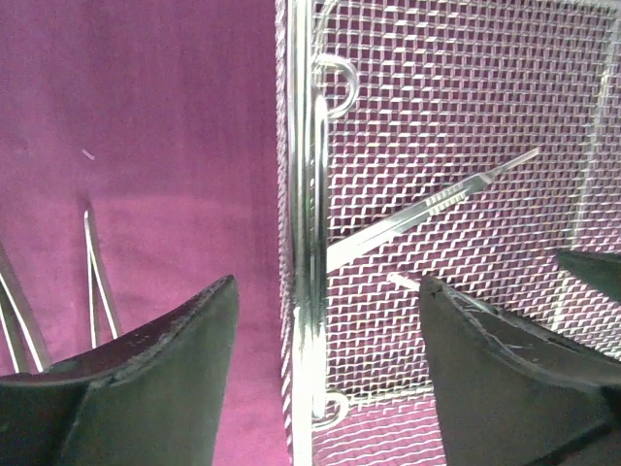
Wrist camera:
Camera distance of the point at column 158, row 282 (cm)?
About 18.7 cm
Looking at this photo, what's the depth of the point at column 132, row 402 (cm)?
About 7.4 cm
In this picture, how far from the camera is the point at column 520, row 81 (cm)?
About 19.6 cm
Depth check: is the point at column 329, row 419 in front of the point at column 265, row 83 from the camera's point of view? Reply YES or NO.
NO
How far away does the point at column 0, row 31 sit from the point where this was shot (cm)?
About 14.8 cm
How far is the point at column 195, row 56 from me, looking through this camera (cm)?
About 16.4 cm
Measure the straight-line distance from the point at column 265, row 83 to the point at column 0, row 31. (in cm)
About 9.2 cm
